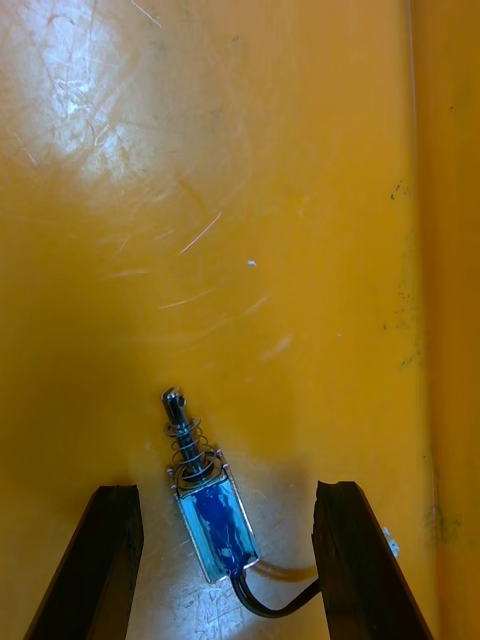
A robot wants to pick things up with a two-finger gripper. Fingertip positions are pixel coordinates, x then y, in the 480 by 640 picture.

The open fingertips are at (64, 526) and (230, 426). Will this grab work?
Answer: No

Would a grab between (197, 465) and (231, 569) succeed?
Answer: No

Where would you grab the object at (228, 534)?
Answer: [[159, 577], [280, 494]]

